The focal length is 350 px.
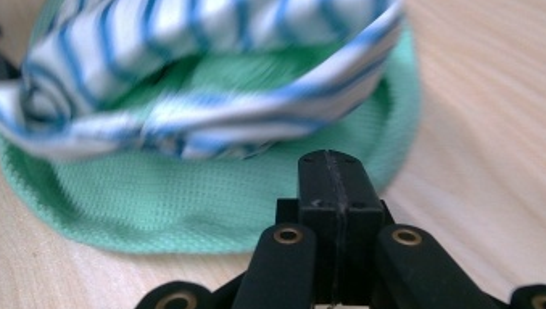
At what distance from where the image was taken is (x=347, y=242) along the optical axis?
7.2 centimetres

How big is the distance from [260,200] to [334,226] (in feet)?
0.18

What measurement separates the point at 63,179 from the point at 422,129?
15.0 centimetres

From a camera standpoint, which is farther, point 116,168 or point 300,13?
point 116,168

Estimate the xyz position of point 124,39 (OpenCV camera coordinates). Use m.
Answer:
(-0.034, -0.026, 0.081)

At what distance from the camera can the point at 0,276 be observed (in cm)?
13.5

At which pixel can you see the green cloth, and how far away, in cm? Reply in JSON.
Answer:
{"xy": [192, 197], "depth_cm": 13.8}

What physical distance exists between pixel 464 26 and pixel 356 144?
9.3 cm

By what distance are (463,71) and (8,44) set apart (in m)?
0.24

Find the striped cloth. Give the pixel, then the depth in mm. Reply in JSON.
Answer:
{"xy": [216, 49], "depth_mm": 100}

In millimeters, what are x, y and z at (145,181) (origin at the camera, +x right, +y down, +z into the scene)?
(-51, 11, 142)

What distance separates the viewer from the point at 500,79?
0.15 meters

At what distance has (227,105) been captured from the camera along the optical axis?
0.07 metres

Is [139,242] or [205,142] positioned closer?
[205,142]

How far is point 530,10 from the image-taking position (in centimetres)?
16.7

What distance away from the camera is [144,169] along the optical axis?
0.14 metres

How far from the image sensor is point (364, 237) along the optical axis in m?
0.07

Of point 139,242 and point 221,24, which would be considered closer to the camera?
point 221,24

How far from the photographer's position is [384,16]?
0.07 metres
